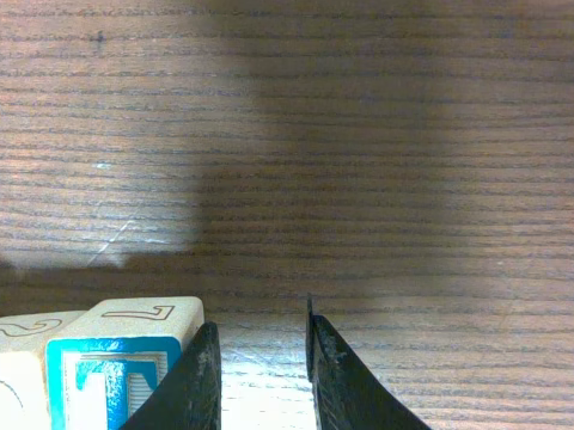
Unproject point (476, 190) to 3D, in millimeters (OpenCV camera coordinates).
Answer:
(54, -7, 115)

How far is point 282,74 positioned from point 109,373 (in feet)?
0.284

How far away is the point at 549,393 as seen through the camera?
0.120 m

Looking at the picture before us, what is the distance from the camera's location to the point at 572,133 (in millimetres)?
116

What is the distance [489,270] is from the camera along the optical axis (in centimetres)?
11.6

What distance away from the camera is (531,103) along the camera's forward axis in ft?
0.376

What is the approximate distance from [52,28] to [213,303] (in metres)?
0.091

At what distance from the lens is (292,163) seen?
111mm

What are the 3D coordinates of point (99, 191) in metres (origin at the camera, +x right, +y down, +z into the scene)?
(-0.054, -0.007, 0.107)

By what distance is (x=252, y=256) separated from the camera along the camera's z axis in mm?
111

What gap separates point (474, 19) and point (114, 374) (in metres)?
0.129

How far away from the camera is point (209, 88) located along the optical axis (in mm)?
108

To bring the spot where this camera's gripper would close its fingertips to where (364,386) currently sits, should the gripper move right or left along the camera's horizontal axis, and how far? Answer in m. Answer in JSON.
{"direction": "right", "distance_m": 0.021}

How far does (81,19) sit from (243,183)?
0.065 m

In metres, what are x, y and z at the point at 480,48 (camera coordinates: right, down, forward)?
(0.054, -0.047, 0.113)

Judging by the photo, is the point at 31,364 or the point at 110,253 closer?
the point at 31,364

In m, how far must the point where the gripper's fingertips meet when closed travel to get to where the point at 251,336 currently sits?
0.018

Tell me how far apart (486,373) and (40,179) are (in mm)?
141

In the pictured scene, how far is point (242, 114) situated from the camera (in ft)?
0.357

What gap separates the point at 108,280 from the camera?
0.356 feet

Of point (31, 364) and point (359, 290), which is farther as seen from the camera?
point (359, 290)

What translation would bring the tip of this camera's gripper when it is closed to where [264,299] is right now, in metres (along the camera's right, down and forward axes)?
(0.001, -0.010, 0.018)

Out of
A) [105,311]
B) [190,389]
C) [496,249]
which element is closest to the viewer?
[190,389]

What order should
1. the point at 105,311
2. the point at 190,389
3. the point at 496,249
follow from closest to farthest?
the point at 190,389
the point at 105,311
the point at 496,249

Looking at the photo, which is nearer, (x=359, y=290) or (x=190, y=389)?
(x=190, y=389)

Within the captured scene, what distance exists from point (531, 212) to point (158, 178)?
107 mm

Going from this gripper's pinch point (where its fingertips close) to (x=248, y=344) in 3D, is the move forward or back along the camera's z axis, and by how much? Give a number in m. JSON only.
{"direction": "forward", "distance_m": 0.018}
